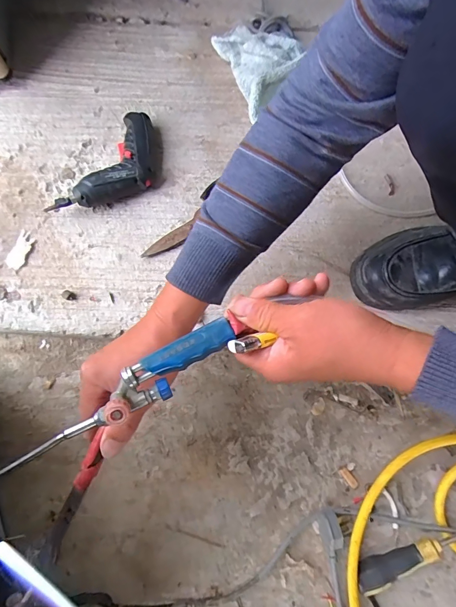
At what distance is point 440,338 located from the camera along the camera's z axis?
0.249 meters

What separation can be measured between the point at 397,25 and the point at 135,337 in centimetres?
31.5

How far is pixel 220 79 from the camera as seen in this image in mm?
622

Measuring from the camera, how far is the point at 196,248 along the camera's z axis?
0.344 meters

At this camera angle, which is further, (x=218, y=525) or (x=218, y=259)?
(x=218, y=525)

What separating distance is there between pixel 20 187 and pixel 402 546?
0.725 m

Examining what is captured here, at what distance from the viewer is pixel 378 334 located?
0.250 m

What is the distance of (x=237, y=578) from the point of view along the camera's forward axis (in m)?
0.436

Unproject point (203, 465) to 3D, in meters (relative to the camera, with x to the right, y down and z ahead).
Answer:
(-0.032, 0.211, 0.469)

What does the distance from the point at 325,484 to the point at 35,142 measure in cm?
66.0

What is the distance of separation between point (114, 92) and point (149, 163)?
183 millimetres

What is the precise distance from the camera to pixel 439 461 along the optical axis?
18.49 inches

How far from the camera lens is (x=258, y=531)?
44.9 centimetres

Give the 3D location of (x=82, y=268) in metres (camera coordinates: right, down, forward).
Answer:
(-0.210, -0.050, 0.521)

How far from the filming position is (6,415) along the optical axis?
1.591ft

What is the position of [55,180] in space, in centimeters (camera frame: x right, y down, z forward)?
(-26.9, -19.3, 56.3)

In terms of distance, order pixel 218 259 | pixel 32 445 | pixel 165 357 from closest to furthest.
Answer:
pixel 165 357, pixel 218 259, pixel 32 445

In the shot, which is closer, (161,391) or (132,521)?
(161,391)

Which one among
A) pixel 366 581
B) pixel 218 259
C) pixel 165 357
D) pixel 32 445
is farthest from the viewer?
pixel 32 445

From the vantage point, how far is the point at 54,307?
507mm

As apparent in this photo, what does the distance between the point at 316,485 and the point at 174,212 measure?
0.424m

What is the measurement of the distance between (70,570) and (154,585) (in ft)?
0.329

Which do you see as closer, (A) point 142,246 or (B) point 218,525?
(B) point 218,525
